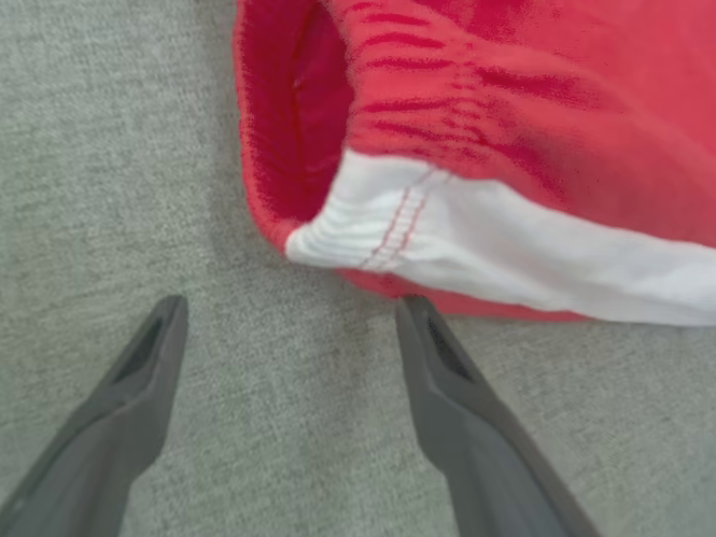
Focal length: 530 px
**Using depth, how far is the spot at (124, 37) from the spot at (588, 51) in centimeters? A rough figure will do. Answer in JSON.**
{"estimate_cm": 12}

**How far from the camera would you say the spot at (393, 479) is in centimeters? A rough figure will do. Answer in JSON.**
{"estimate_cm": 11}

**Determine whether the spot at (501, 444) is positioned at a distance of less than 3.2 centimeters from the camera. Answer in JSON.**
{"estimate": false}

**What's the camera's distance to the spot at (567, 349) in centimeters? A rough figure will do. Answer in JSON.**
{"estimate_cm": 14}

